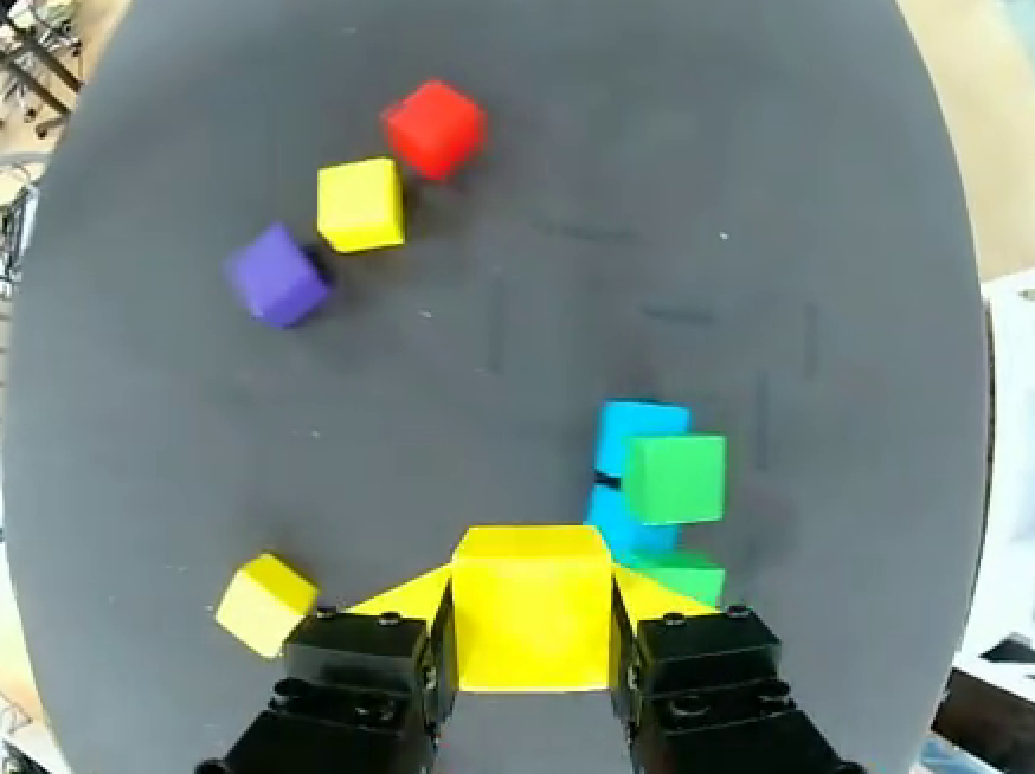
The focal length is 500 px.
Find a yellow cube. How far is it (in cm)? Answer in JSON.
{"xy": [358, 195], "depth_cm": 18.3}
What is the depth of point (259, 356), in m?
0.202
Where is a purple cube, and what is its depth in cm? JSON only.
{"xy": [275, 278], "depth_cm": 17.7}
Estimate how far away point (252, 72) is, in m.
0.208
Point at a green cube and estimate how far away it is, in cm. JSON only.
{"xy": [673, 472], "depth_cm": 16.3}
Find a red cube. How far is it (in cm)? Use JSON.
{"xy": [432, 129], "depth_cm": 19.0}
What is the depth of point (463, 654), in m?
0.091
